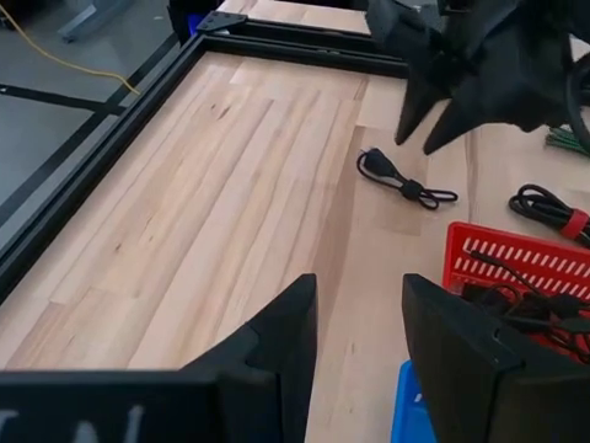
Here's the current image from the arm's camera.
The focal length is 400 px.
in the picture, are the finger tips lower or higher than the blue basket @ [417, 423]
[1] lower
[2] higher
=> [2]
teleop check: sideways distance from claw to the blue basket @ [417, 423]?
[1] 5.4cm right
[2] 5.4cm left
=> [1]
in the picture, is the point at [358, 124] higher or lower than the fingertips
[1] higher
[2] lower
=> [1]
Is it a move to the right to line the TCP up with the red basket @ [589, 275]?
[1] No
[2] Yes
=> [2]
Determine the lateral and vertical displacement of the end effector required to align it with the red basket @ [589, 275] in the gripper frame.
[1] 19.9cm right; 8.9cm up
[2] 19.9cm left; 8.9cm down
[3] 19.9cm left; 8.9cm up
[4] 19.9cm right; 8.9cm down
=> [4]
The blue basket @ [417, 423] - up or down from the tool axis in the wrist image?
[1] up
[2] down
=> [2]
